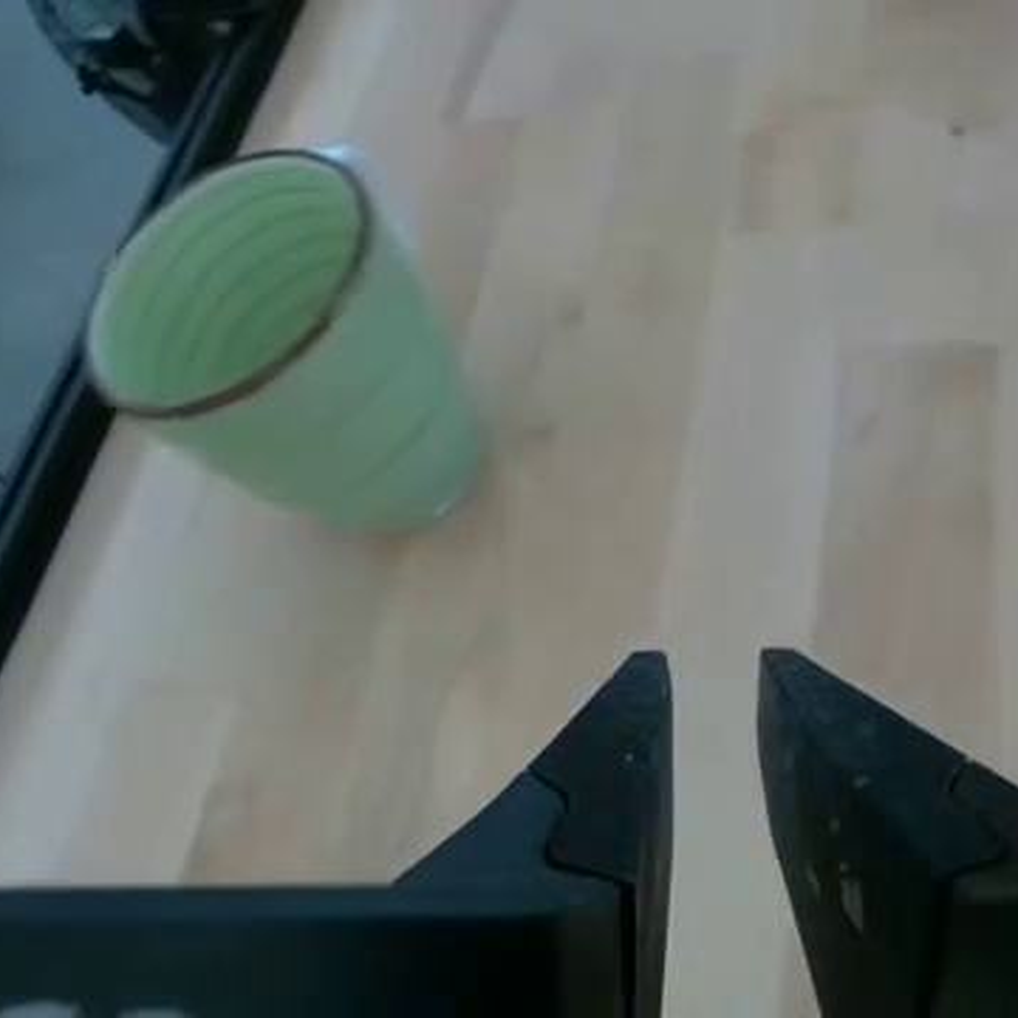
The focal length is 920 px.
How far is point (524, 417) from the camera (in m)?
0.324
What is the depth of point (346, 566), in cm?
31.8
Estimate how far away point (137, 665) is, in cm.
32.5
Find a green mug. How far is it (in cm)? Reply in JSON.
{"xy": [247, 270], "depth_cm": 27.8}
